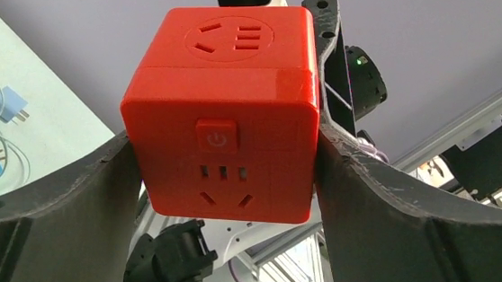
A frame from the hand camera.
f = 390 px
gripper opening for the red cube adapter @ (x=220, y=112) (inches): 2.3
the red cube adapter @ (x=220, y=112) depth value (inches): 4.4
